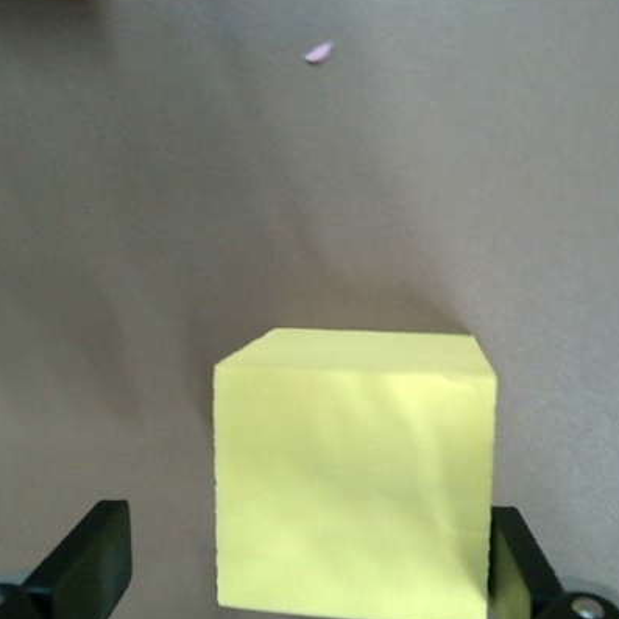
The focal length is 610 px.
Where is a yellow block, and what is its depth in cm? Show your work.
Location: (354, 437)
Opposite edges: (215, 471), (490, 484)
Size in the image = √((490 − 215)² + (484 − 471)²) = 275 px
Real size ≈ 6.2 cm
Depth = focal length × real size ÷ size in the image = 610 × 6.2 ÷ 275 = 13.8 cm
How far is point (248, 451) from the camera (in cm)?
13.7
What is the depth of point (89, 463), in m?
0.21
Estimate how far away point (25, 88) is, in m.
0.19
